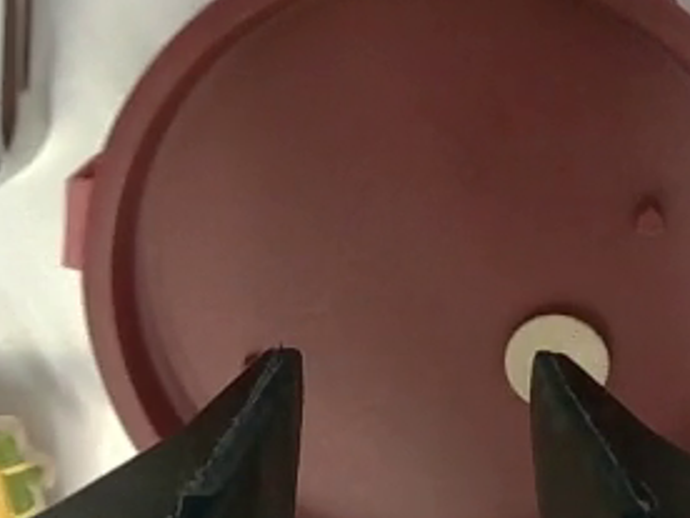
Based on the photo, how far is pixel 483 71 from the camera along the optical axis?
17.7 centimetres

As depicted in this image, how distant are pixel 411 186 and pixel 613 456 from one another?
3.75 inches

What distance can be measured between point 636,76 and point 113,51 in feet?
0.475

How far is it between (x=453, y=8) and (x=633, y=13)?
0.103 ft

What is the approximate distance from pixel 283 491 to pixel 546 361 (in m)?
0.041

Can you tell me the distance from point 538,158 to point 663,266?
3.2 centimetres

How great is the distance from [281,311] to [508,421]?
5.2cm

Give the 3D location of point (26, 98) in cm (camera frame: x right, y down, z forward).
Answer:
(-8.5, -4.3, 27.0)

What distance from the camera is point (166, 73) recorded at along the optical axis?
0.183 meters

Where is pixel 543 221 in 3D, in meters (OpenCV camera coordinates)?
(0.038, -0.007, 0.185)

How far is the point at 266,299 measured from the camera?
0.200 m

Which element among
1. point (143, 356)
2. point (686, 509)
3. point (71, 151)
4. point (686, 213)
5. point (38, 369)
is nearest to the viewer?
point (686, 509)

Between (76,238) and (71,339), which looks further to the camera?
(71,339)

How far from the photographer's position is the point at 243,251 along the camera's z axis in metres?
0.197

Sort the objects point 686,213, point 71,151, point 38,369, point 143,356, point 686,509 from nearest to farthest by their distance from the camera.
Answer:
point 686,509 → point 686,213 → point 143,356 → point 71,151 → point 38,369

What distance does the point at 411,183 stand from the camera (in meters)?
0.187

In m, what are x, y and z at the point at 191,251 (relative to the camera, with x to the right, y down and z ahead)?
(-0.030, -0.002, 0.200)

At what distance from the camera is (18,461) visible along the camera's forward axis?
27.6 centimetres

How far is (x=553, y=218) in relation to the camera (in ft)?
0.606

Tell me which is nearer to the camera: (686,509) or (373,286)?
(686,509)

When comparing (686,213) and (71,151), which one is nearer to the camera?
(686,213)

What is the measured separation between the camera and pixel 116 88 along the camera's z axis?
0.867 ft

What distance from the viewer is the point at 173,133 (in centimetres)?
19.1
